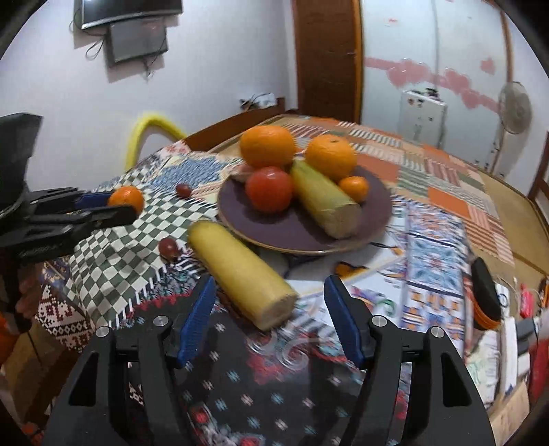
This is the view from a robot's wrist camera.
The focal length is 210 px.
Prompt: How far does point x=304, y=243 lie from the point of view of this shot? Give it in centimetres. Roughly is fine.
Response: It's 18 cm away.

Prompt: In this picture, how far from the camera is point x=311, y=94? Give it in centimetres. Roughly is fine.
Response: Roughly 230 cm.

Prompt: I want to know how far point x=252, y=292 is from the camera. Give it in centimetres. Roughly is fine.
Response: The camera is 13 cm from point x=252, y=292.

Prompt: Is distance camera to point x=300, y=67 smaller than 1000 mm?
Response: no

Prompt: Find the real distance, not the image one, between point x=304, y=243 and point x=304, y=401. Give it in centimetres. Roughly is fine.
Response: My estimate is 12 cm.

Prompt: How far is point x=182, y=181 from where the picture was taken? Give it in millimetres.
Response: About 322 mm from the camera.

